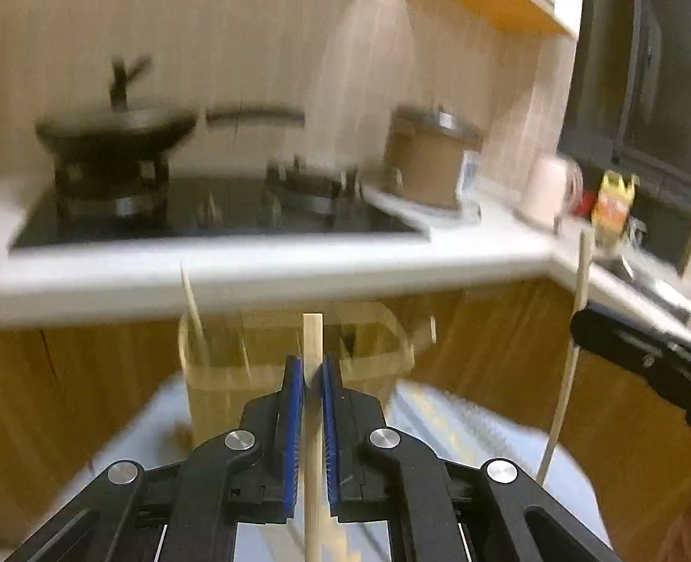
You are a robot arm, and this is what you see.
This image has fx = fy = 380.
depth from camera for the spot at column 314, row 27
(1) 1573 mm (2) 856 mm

(2)

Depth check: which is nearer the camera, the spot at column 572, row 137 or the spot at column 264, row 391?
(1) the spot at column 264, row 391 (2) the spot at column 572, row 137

(1)

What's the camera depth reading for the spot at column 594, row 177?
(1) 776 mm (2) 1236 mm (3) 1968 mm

(2)

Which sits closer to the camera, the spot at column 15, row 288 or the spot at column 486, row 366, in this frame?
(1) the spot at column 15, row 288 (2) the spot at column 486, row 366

(1)

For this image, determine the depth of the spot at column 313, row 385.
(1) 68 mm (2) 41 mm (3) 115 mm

(3)

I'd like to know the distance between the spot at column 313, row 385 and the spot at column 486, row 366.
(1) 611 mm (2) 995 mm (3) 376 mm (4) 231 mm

(2)

